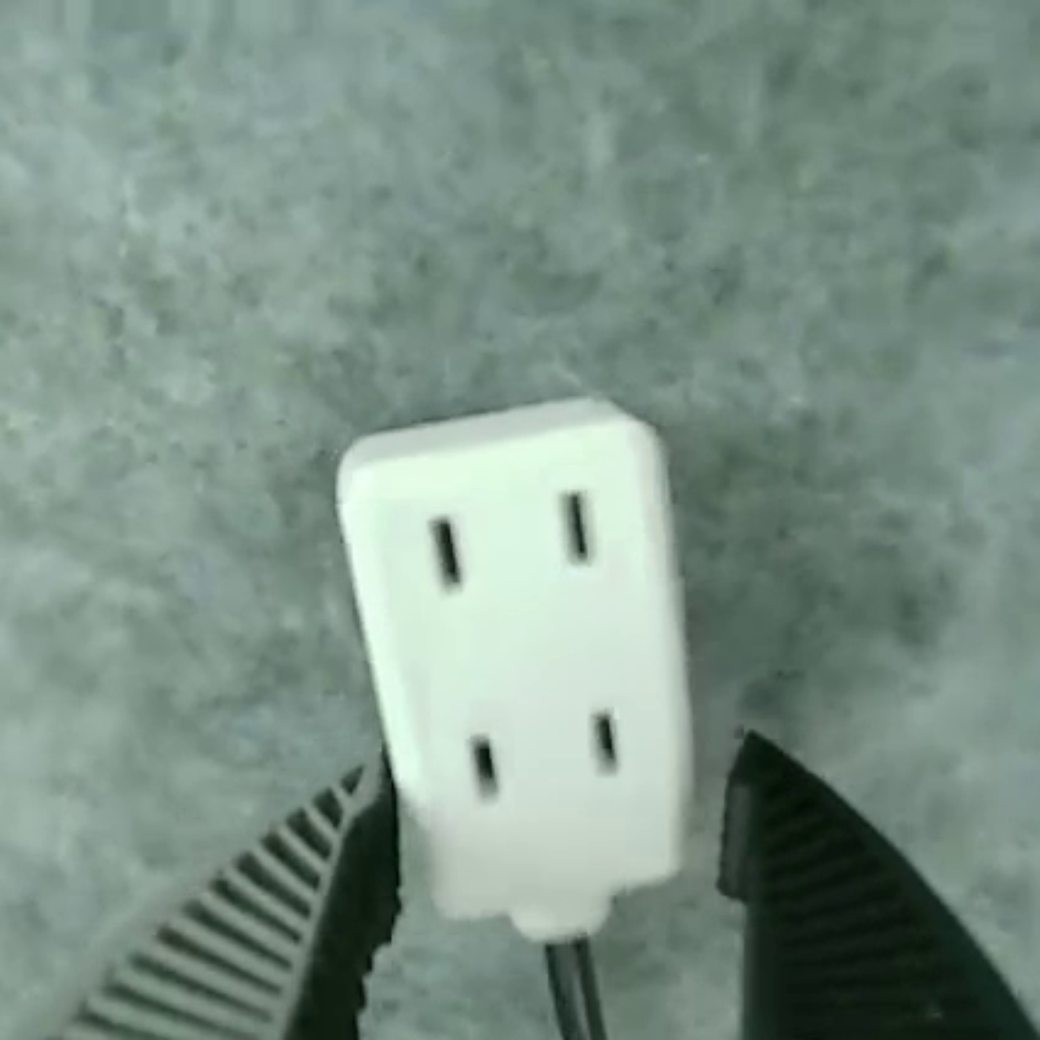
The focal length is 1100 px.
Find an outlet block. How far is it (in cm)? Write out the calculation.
Location: (505, 610)
Endpoints: (488, 413), (585, 933)
Size in the image = sqrt((585 - 488)^2 + (933 - 413)^2) = 529 px
Actual size: about 5.2 cm
Depth = focal length * actual size / size in the image = 1100 * 5.2 / 529 = 10.8 cm
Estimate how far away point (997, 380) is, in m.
0.118
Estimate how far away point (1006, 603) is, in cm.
12.7
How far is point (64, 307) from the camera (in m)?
0.109
